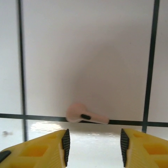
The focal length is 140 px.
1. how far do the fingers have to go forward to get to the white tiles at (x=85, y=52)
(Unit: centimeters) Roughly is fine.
4 centimeters from the fingertips.
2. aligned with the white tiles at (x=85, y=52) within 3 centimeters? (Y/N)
N
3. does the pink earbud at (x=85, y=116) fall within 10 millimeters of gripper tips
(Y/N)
N
